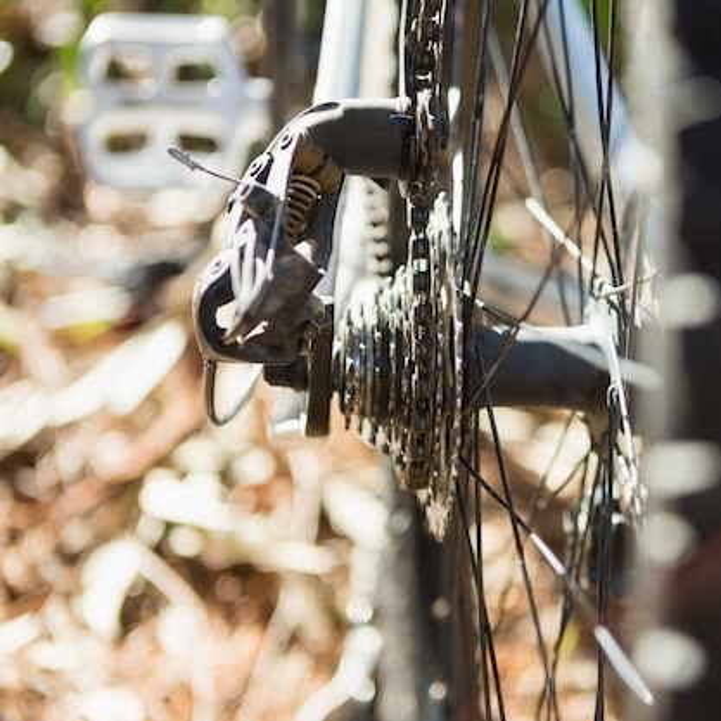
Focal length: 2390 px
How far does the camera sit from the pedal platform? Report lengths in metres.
1.23
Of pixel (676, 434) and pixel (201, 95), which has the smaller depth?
pixel (676, 434)
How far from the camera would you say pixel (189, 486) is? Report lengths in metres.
1.21
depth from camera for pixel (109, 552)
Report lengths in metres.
1.17
